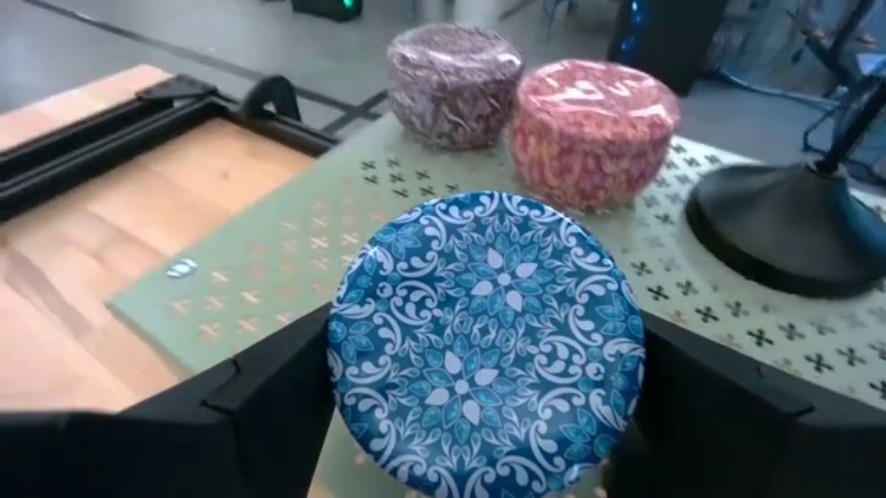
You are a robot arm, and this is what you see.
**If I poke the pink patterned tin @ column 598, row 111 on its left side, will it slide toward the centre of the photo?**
No

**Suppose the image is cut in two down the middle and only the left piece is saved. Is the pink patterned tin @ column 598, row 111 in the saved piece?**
No

